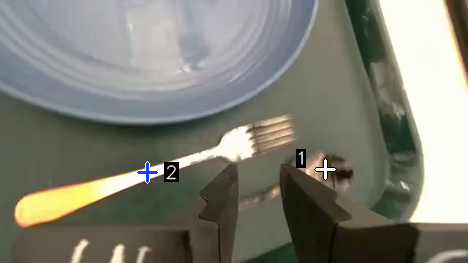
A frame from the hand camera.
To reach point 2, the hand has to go left.
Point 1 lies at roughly 7.1 in from the camera.
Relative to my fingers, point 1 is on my right.
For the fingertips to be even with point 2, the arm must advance 1.5 in.
